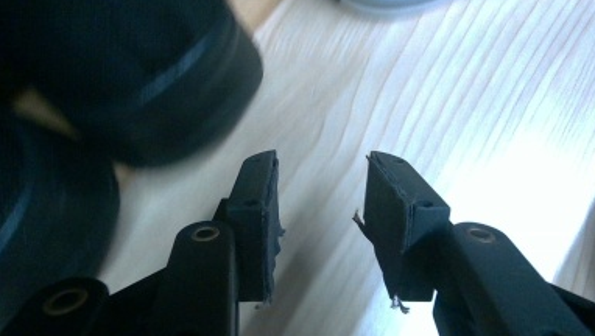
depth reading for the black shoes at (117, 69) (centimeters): 10.2
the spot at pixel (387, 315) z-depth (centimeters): 13.1
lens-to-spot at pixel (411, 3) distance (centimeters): 18.1
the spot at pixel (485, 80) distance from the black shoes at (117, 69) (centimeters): 15.8
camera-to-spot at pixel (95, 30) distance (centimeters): 9.7
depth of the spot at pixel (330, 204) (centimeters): 14.7
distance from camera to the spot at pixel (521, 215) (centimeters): 14.1
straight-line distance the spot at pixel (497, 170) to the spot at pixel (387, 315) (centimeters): 7.9
